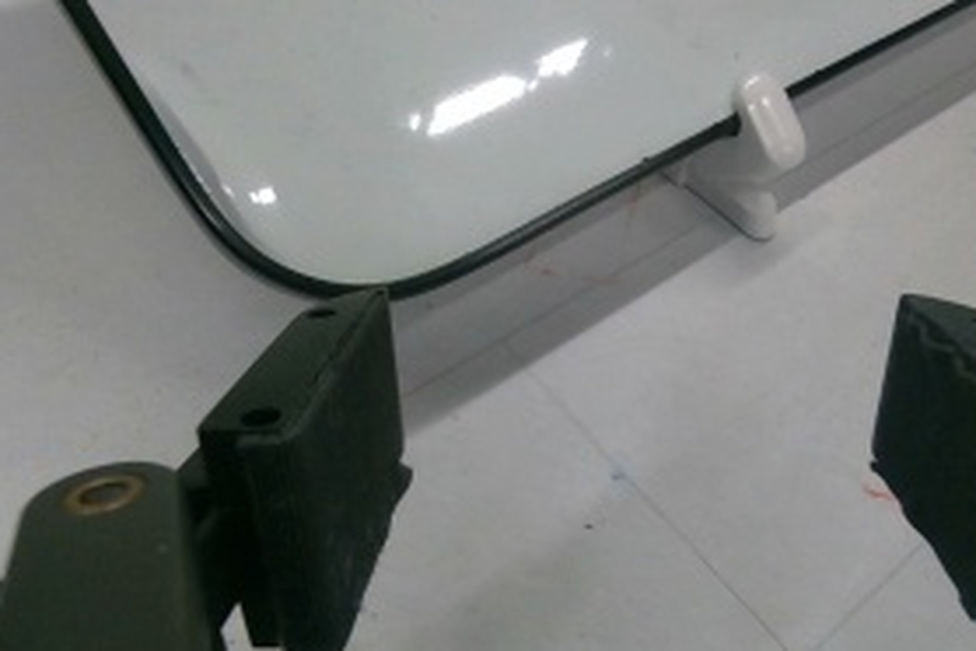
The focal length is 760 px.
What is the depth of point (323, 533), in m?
0.079
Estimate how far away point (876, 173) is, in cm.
21.3
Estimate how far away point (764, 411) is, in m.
0.168
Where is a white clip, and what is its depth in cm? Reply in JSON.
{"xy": [736, 166], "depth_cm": 18.1}
